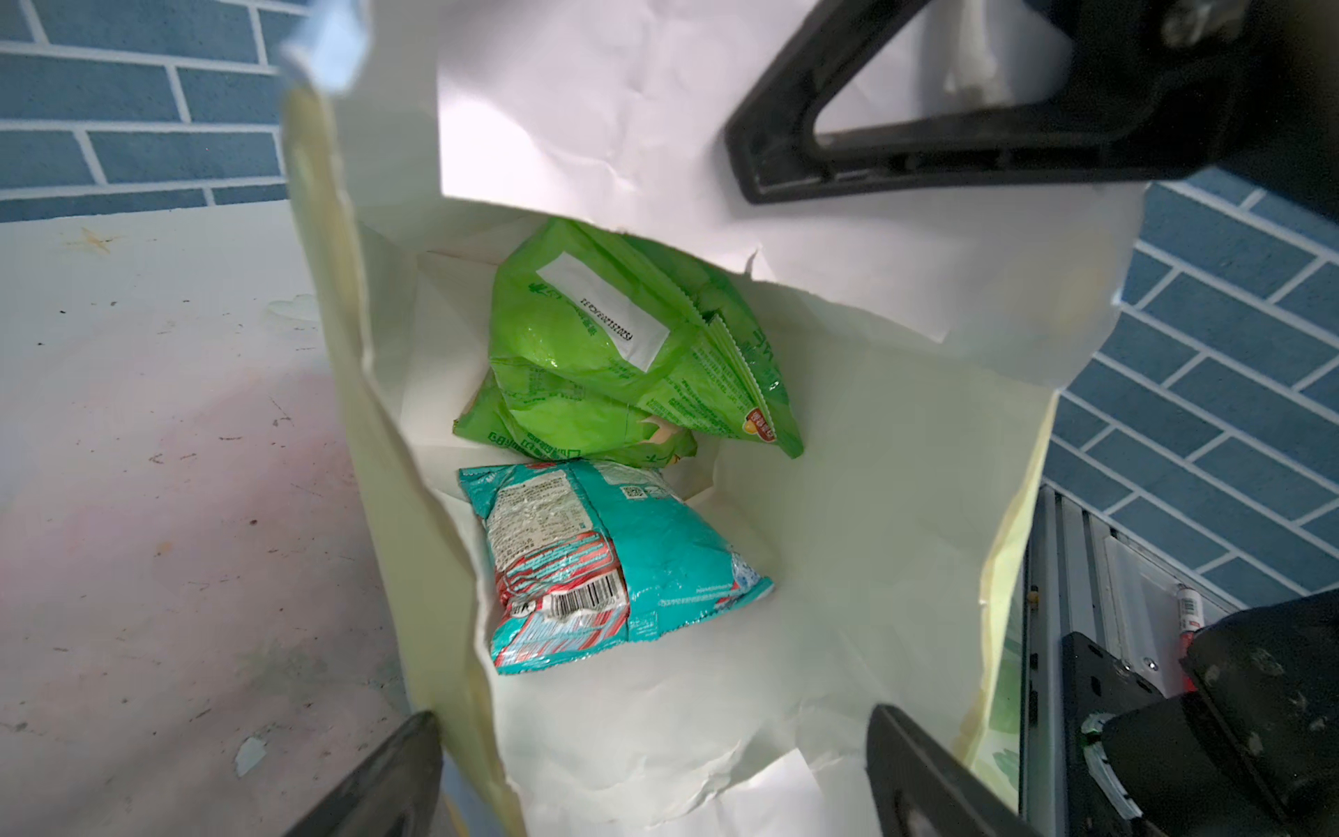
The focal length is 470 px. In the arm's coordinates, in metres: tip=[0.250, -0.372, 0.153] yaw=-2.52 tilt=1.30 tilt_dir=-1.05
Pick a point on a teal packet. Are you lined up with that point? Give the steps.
Teal packet: at (616, 559)
Spot straight below the gripper: below the picture
Error right in the picture ≈ 0.008 m
Error up in the picture ≈ 0.085 m
Picture right, in the arm's axes = (cos(yaw), sin(yaw)) = (cos(-2.52), sin(-2.52)) = (-0.813, -0.582)
Picture up, in the arm's axes = (-sin(yaw), cos(yaw)) = (0.582, -0.813)
Move = error right * picture right + error up * picture up = 0.008 * (-0.813, -0.582) + 0.085 * (0.582, -0.813) = (0.043, -0.074) m
Target = tip + move = (0.250, -0.372) + (0.043, -0.074) = (0.293, -0.446) m
Length of the move = sqrt(0.043^2 + (-0.074)^2) = 0.086 m
Lined up (within 0.02 m)? 0.086 >= 0.02, so no
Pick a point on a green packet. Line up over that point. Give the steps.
Green packet: at (616, 354)
Spot straight below the gripper: below the picture
Error right in the picture ≈ -0.010 m
Error up in the picture ≈ 0.137 m
Picture right, in the arm's axes = (cos(yaw), sin(yaw)) = (cos(-2.52), sin(-2.52)) = (-0.813, -0.582)
Picture up, in the arm's axes = (-sin(yaw), cos(yaw)) = (0.582, -0.813)
Move = error right * picture right + error up * picture up = -0.010 * (-0.813, -0.582) + 0.137 * (0.582, -0.813) = (0.088, -0.106) m
Target = tip + move = (0.250, -0.372) + (0.088, -0.106) = (0.338, -0.478) m
Length of the move = sqrt(0.088^2 + (-0.106)^2) = 0.138 m
Already lined up (within 0.02 m)? 0.138 >= 0.02, so no
